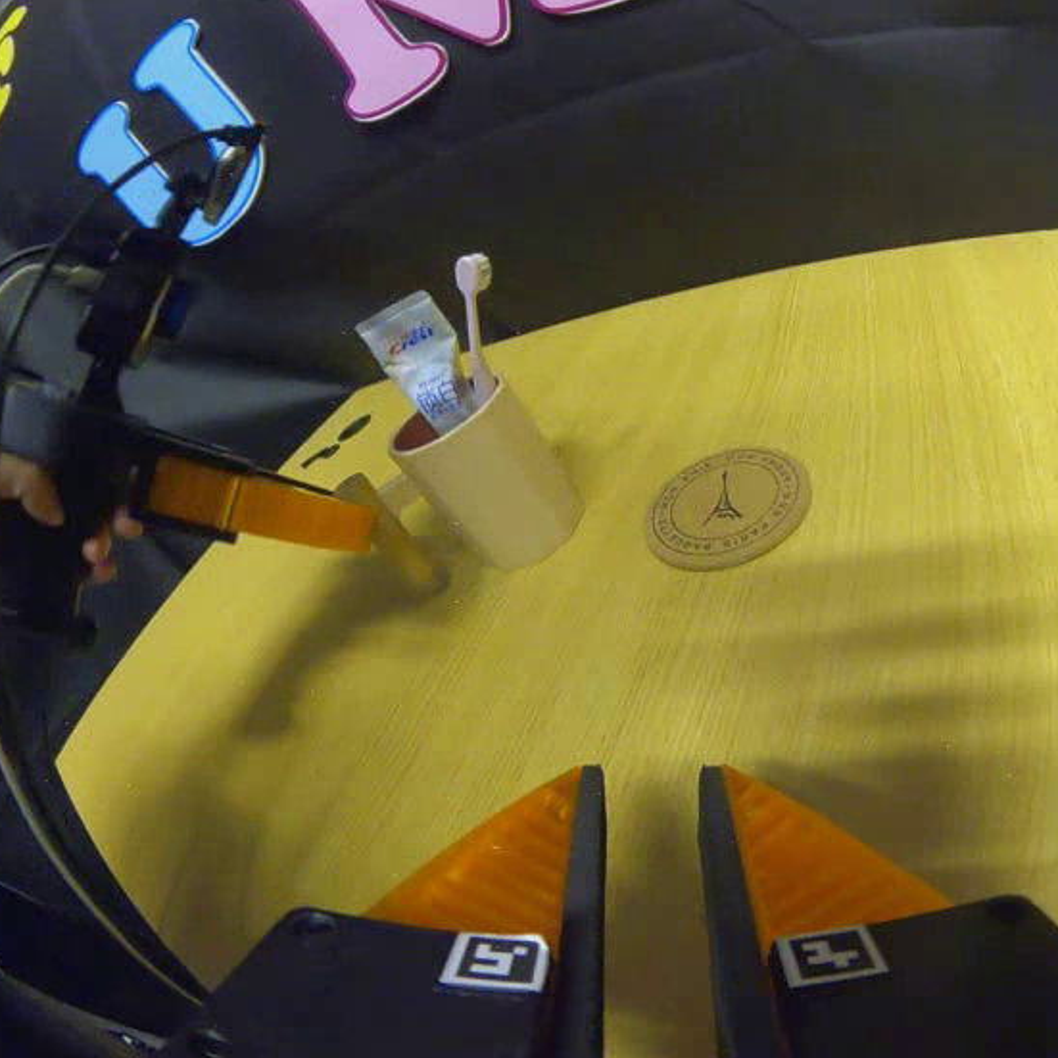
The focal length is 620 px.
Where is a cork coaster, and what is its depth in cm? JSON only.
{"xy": [732, 505], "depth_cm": 32.0}
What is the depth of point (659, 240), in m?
0.542
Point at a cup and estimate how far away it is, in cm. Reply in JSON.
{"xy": [484, 473], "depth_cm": 32.3}
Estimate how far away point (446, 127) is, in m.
0.450
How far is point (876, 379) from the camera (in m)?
0.352
